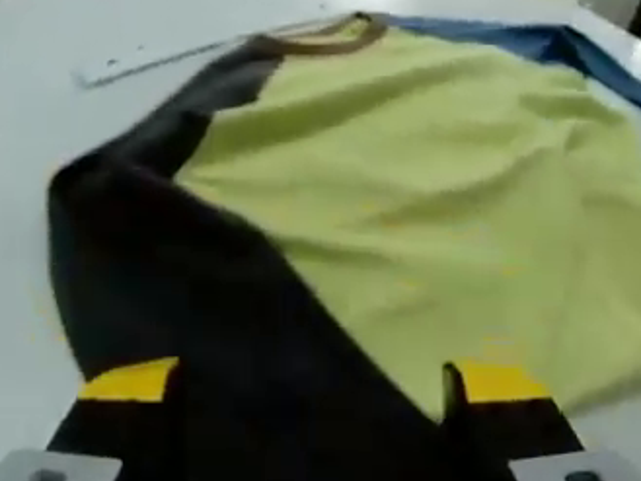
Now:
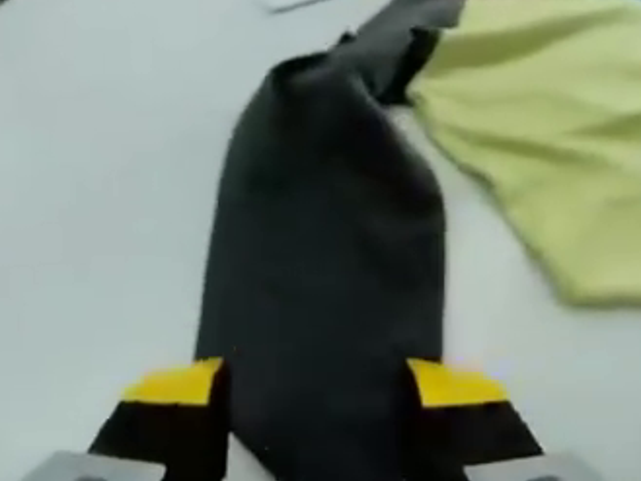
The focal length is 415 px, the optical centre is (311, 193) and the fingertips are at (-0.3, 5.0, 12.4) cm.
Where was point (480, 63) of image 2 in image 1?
[267, 142]
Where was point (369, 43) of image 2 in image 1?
[150, 132]
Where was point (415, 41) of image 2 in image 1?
[185, 128]
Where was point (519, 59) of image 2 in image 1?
[319, 133]
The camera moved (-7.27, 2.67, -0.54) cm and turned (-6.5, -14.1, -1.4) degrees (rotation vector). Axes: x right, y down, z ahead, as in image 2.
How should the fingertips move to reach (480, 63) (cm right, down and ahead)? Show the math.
In image 1: (267, 142)
Lens distortion: too large to triangulate
Depth ≈ 23.7 cm
Right of the camera ≈ 10.6 cm
Down from the camera ≈ -8.2 cm
From the fingertips = (right, down, depth) - fingertips = (10.6, -8.2, 23.7) - (-0.3, 5.0, 12.4) = (10.9, -13.2, 11.3) cm
Between the fingers? no
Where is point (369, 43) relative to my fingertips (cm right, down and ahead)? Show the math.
In image 1: (150, 132)
Lens distortion: too large to triangulate
Depth ≈ 25.3 cm
Right of the camera ≈ 3.7 cm
Down from the camera ≈ -9.6 cm
From the fingertips = (right, down, depth) - fingertips = (3.7, -9.6, 25.3) - (-0.3, 5.0, 12.4) = (4.0, -14.6, 12.9) cm
Between the fingers? no
